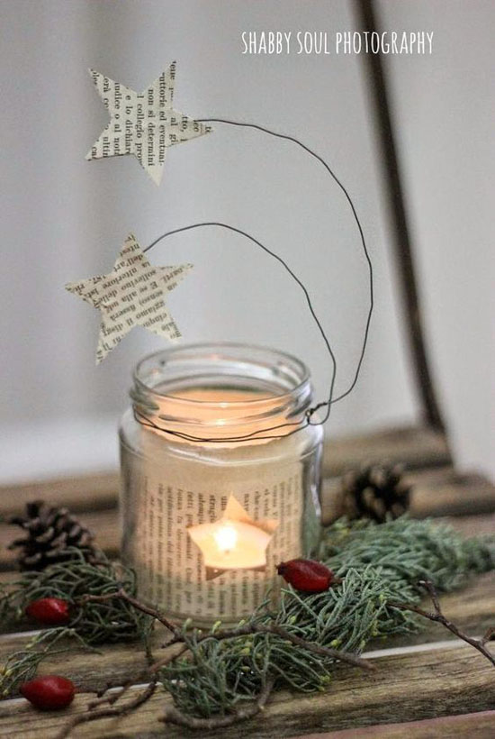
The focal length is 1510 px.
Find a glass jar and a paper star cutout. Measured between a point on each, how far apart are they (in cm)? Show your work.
Glass jar: pixel (217, 477), depth ≈ 59.8 cm
Paper star cutout: pixel (130, 296), depth ≈ 59.8 cm
Gap across the image ≈ 7.9 cm
Depth gap = 59.8 − 59.8 = 0.0 cm
Straight-line distance = √(gap across the image² + depth gap²) = √(7.9² + 0.0²) = 7.9 cm
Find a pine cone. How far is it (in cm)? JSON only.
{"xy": [49, 536], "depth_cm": 64.1}
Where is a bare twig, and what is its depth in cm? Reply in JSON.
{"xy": [227, 632], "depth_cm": 55.8}
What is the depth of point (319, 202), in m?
0.810
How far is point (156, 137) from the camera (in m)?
0.580
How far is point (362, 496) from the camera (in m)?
0.699
